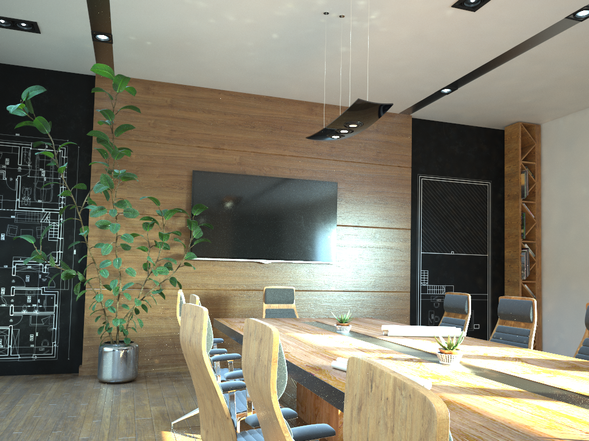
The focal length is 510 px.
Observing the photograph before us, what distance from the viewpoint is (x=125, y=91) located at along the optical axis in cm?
644

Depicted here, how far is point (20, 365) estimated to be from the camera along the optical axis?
19.7 feet

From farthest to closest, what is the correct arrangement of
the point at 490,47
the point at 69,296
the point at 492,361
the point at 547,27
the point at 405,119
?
the point at 405,119, the point at 69,296, the point at 490,47, the point at 547,27, the point at 492,361

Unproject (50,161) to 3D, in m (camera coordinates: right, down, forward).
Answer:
(-2.98, -1.01, 6.22)

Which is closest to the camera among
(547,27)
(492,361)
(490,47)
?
(492,361)

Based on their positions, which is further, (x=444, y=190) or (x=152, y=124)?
(x=444, y=190)

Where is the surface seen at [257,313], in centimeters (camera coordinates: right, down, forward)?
(-49, 94, 684)

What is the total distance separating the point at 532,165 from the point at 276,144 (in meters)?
4.09

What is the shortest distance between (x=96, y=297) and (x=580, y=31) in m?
5.70

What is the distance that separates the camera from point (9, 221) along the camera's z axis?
6051 mm

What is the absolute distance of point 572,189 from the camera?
741 centimetres

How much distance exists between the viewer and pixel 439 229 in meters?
7.89

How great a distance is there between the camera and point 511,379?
2.44 m

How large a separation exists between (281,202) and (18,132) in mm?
3344

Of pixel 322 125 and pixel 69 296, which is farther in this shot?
pixel 322 125

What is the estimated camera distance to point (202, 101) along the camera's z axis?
6736 millimetres

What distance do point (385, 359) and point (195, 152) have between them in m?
4.56

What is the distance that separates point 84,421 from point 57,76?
4268mm

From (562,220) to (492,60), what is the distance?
308 cm

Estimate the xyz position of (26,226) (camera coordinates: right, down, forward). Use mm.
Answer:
(-3209, -210, 6107)

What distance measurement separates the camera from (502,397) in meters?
2.07

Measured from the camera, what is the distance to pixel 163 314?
6453mm

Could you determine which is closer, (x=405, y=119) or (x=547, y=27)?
(x=547, y=27)
